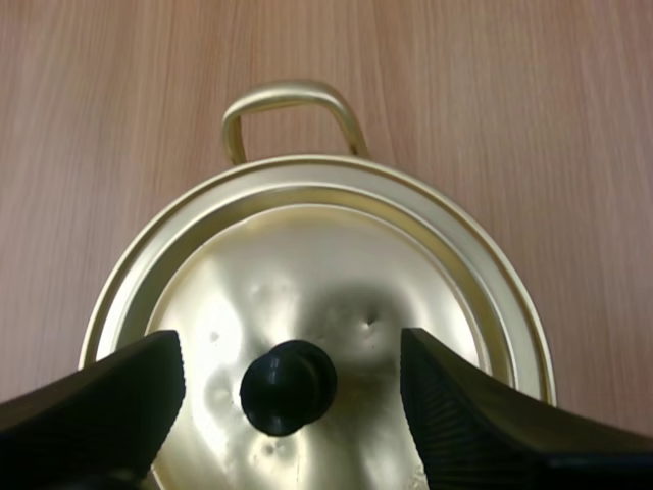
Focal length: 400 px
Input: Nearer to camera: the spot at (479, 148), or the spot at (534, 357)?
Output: The spot at (534, 357)
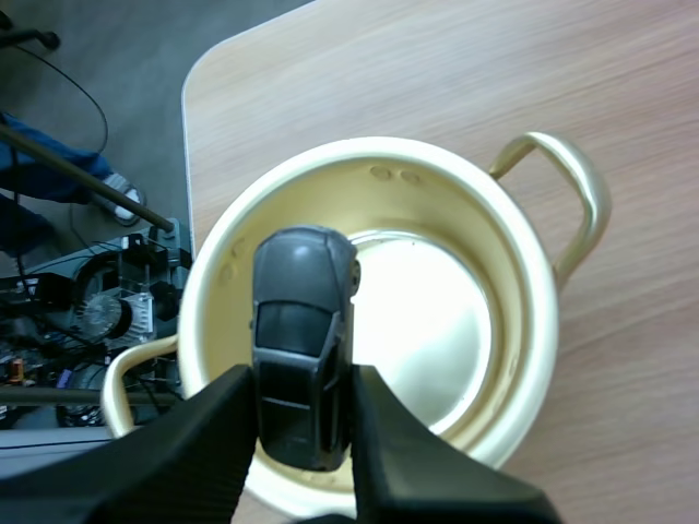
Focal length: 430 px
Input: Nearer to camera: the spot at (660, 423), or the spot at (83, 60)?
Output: The spot at (660, 423)
